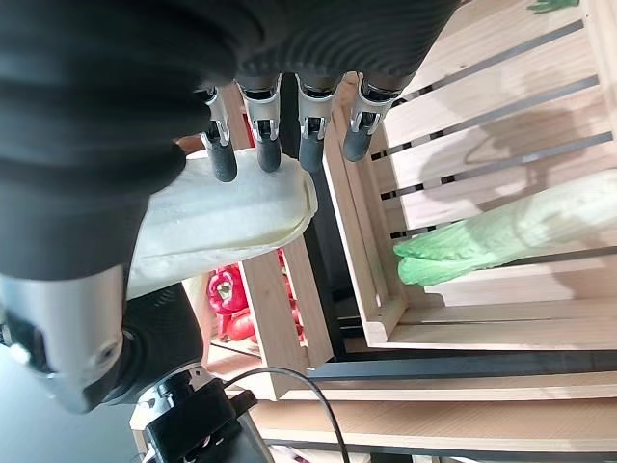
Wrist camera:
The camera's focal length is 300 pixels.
[request] farther from camera: the point at (442,238) than the point at (110,40)? (yes/no)
[reply] yes
[request] please estimate depth for the point at (80,352)
Report lengths in centimetres.
[reply] 7.0 cm
[request] Depth of the point at (401,88) from the viewer? Report lengths in centimetres.
[reply] 11.6 cm
[request] What's the distance to the point at (200,416) from the camera position? Report lengths in centimetres.
[reply] 16.2 cm
[request] What is the Euclidean distance between the point at (210,262) and the point at (80,352)? Report lengths in centimetres.
[reply] 12.1 cm
